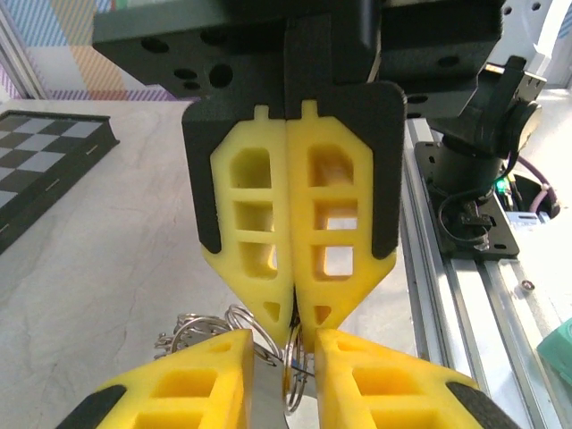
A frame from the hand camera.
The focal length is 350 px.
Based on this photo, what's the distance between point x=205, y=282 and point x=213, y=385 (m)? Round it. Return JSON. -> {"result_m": 0.26}
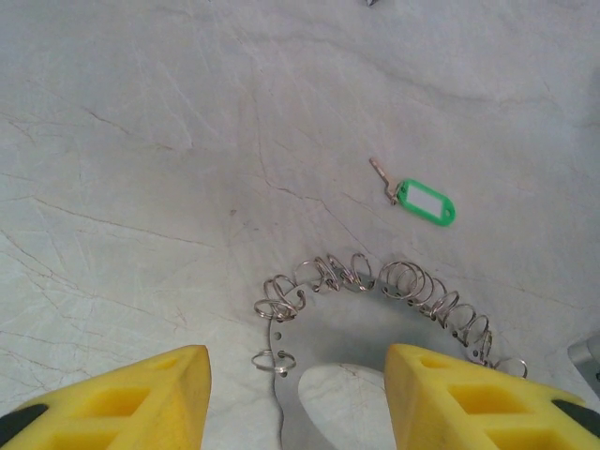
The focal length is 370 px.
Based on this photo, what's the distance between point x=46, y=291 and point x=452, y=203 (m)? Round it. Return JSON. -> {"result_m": 0.25}
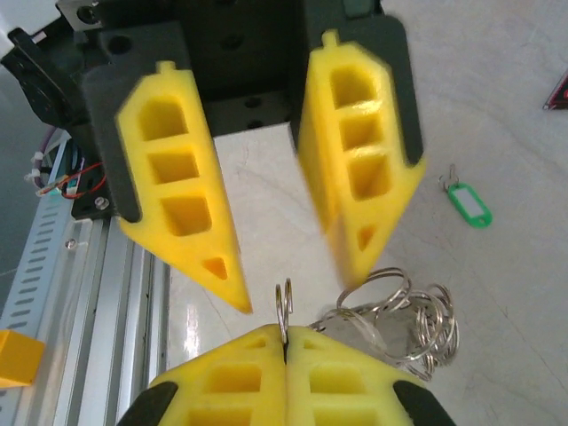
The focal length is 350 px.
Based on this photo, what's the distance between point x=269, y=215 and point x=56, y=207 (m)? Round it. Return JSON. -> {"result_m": 0.24}
